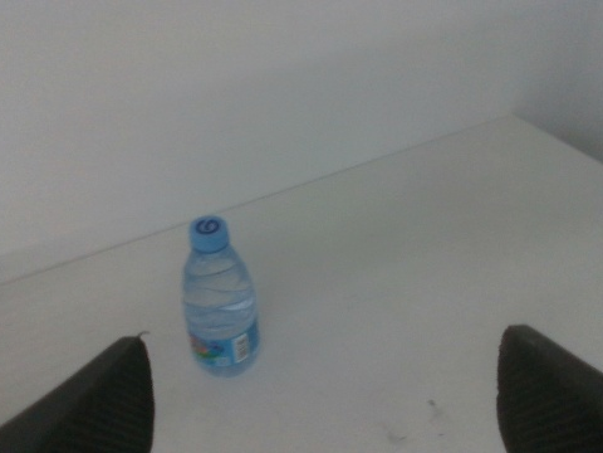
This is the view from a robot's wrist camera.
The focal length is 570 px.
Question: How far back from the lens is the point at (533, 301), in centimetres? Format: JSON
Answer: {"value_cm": 59.8}

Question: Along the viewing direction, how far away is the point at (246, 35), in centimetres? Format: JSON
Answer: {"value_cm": 60.7}

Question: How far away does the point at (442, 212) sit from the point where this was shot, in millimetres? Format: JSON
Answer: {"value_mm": 719}

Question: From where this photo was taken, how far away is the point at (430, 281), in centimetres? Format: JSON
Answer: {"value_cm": 62.6}

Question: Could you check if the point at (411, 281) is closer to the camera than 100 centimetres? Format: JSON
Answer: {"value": true}

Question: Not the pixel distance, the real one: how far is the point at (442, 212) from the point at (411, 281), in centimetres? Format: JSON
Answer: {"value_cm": 13.4}

